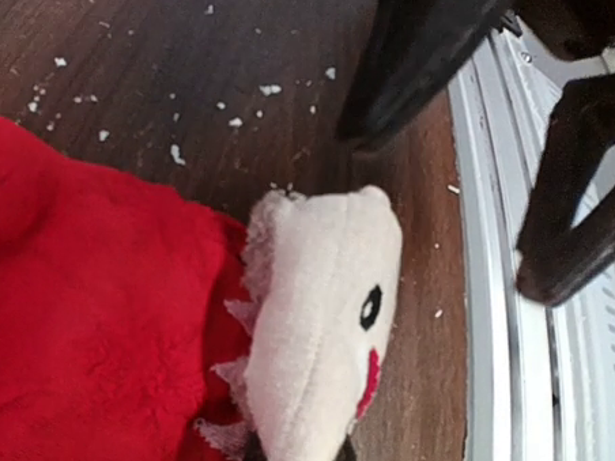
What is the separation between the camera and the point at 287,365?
3.16 inches

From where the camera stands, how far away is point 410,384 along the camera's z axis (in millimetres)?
130

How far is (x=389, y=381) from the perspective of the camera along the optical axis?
127 millimetres

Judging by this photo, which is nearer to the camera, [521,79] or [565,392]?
[565,392]

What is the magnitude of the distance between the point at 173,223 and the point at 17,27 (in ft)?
0.269

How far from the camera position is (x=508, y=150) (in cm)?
22.0

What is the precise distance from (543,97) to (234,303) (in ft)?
0.897

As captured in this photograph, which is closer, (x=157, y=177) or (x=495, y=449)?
(x=157, y=177)

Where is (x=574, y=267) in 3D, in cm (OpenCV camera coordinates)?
(5.4, 0.8, 8.2)

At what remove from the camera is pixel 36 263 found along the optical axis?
8.0cm

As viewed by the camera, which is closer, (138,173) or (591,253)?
(591,253)

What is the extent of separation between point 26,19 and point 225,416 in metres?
0.127

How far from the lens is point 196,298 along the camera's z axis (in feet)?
0.321

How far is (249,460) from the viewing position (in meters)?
0.074

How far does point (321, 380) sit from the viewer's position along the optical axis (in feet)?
0.262

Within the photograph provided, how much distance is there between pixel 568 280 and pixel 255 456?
6.9 centimetres

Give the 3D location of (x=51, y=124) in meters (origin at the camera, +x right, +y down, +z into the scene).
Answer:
(-0.067, -0.028, 0.105)

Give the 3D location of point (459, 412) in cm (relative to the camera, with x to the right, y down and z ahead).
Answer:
(4.9, 5.9, 13.5)

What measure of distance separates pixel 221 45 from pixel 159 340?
0.342 feet

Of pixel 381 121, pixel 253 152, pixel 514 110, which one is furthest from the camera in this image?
pixel 514 110

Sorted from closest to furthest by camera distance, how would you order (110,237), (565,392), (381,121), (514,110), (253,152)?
(381,121)
(110,237)
(253,152)
(565,392)
(514,110)

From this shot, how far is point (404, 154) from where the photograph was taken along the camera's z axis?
0.172 metres

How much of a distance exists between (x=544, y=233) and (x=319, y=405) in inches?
2.50
